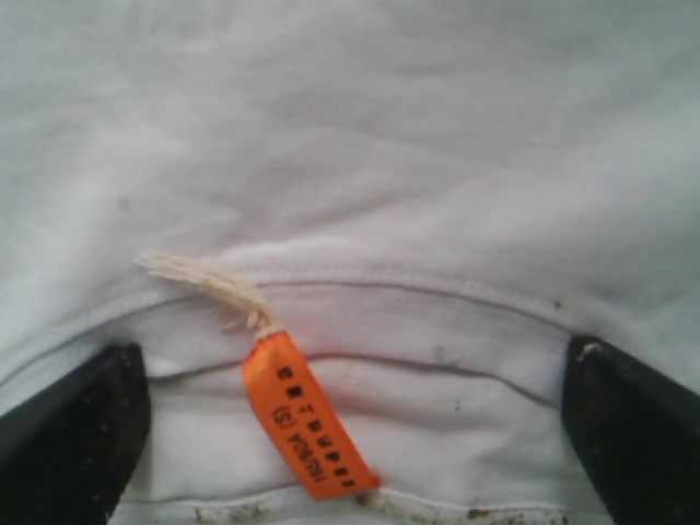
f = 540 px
Need to align with the collar seen at (439,317): what's my horizontal and vertical correction? Tell me briefly.
You'd go 1.8cm right and 1.4cm up.
